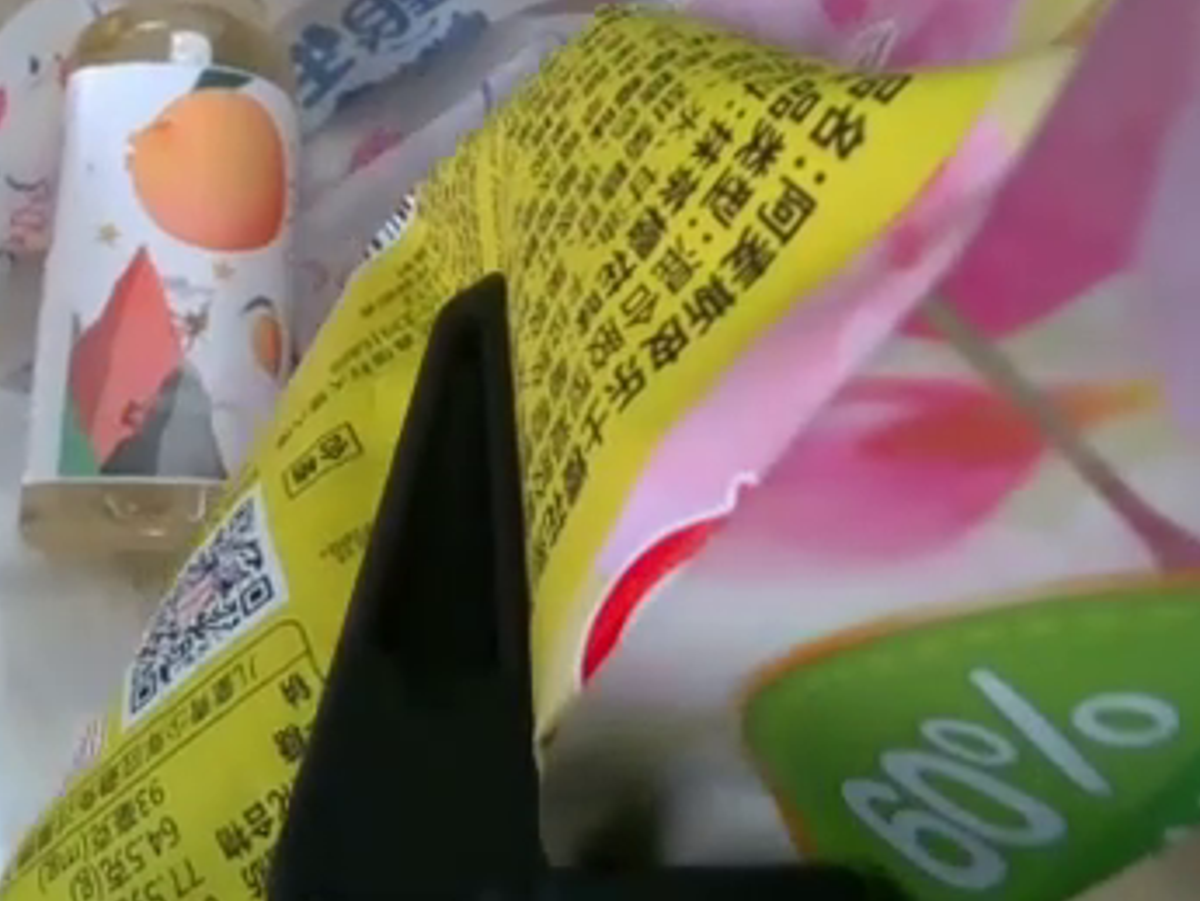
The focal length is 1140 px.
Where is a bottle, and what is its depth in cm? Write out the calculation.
Position in the image: (165, 353)
Edges: (53, 228), (281, 247)
Apparent span = sqrt((281 - 53)^2 + (247 - 228)^2) = 229 px
Actual span: about 5.6 cm
Depth = focal length * actual span / apparent span = 1140 * 5.6 / 229 = 27.9 cm
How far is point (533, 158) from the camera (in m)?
0.11
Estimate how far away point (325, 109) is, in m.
0.33
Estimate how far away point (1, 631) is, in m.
0.25
